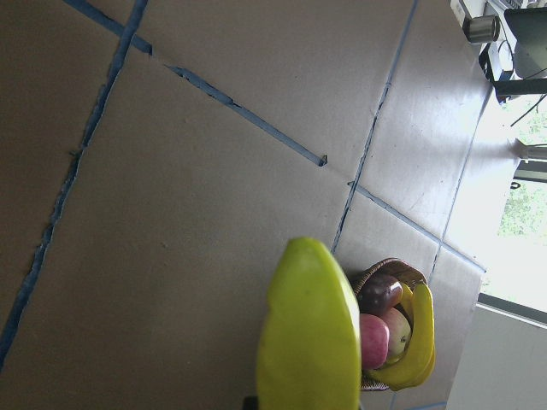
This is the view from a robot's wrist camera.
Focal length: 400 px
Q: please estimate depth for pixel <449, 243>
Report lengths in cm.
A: 94.8 centimeters
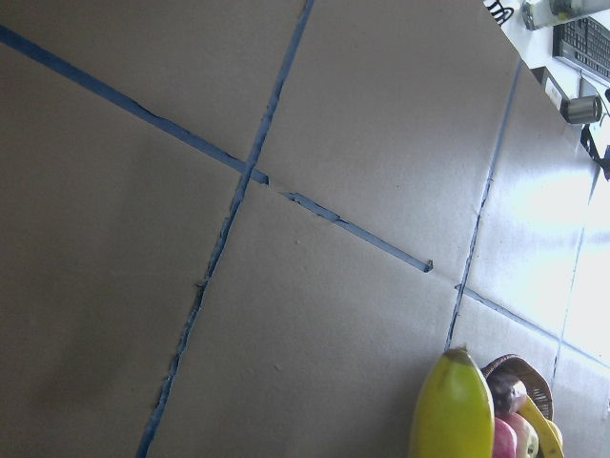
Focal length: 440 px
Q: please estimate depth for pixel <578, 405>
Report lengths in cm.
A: 97.6 centimeters
